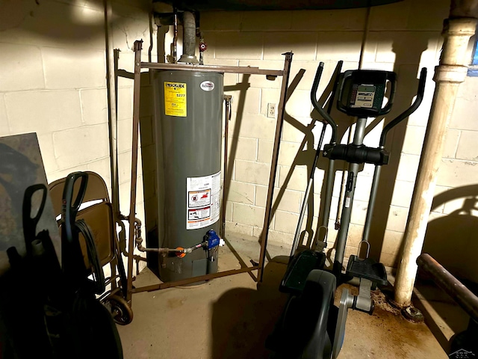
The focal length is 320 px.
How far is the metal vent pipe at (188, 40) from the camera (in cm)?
184.3
